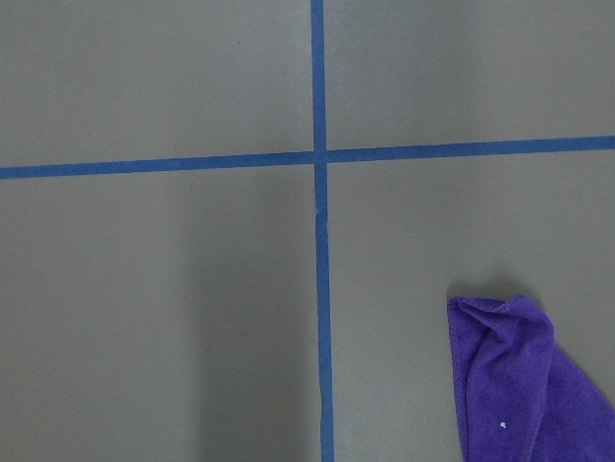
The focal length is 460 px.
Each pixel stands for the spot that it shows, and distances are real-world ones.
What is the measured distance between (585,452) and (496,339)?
10.1 cm

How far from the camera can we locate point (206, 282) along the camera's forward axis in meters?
0.367

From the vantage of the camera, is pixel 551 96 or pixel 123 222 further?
pixel 123 222

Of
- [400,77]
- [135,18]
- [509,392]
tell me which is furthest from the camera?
[135,18]

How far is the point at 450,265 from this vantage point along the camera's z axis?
34.6 cm

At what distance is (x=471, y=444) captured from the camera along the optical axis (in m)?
0.336

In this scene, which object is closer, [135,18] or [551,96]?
[551,96]

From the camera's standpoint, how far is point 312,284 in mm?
357

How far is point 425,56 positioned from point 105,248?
299 mm

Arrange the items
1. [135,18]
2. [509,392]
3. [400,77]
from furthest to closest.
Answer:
[135,18] → [400,77] → [509,392]

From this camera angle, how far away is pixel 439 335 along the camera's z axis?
0.346m

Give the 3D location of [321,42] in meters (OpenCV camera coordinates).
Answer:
(0.011, -0.150, 0.363)

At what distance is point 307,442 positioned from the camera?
35.2 centimetres

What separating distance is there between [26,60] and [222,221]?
22.4 centimetres

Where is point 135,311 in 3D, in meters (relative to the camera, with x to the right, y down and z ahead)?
(-0.140, 0.065, 0.373)

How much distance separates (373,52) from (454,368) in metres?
0.250

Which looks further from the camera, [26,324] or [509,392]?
[26,324]

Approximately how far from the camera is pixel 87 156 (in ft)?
1.255

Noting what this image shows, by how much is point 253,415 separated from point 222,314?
8.2cm

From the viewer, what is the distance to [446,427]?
34.4 centimetres

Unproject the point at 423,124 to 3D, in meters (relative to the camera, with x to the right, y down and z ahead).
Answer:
(0.089, -0.082, 0.351)

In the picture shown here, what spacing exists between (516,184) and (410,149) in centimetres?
8.2

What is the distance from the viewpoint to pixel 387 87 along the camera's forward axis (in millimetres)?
356
